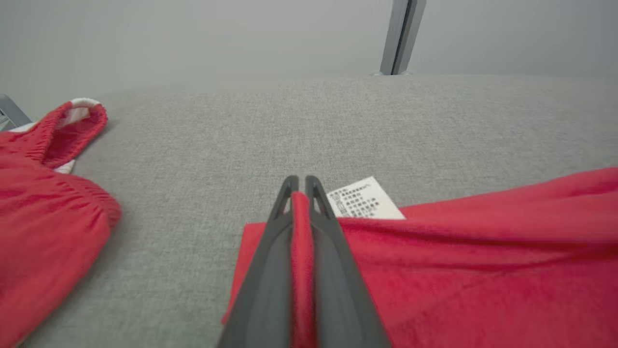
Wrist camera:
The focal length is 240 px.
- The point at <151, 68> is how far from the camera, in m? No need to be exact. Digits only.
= 0.54
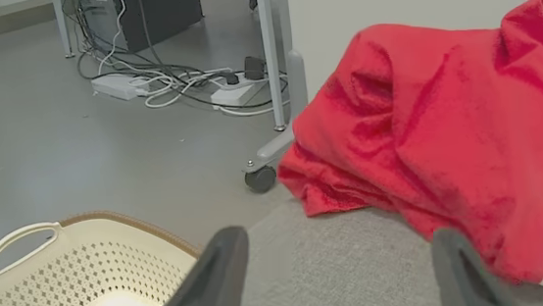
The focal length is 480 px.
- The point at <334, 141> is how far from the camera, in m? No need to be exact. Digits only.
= 0.31
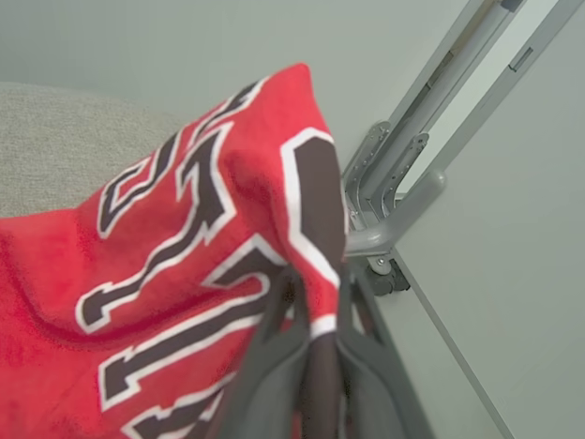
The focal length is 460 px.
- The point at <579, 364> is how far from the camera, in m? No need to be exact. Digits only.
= 0.50
